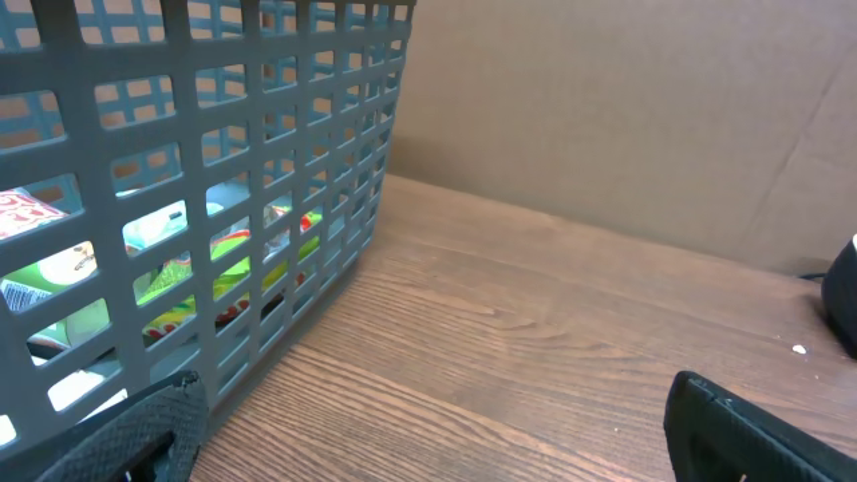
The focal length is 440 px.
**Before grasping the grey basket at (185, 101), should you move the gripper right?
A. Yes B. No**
B

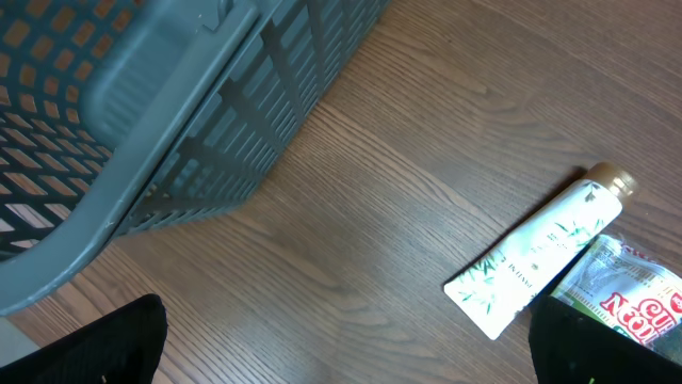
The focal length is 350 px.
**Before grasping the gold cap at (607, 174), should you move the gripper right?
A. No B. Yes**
B

